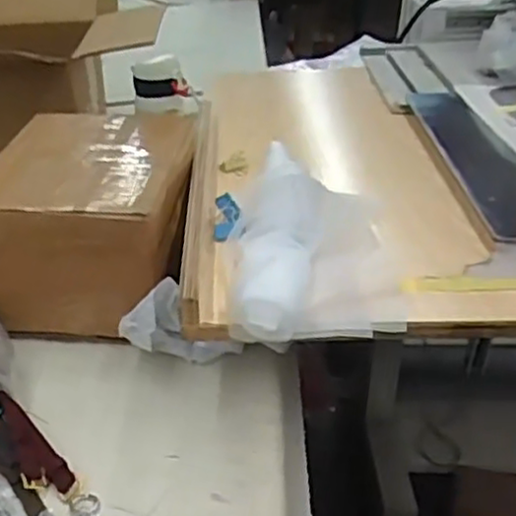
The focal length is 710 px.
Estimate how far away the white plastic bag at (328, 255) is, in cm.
66.5
